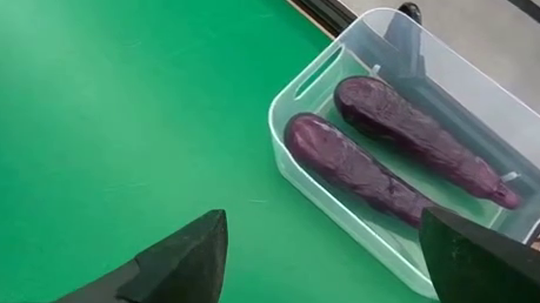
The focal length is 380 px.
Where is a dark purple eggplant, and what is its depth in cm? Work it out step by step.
Location: (374, 109)
Edge pixels: (340, 83), (512, 208)
Size in pixels = √((512 − 340)² + (208 − 83)²) = 213 px
Physical size ≈ 16.7 cm
Distance from the camera = focal length × physical size ÷ size in pixels = 380 × 16.7 ÷ 213 = 29.8 cm
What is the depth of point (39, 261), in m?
0.285
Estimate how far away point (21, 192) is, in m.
0.299
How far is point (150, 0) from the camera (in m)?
0.362
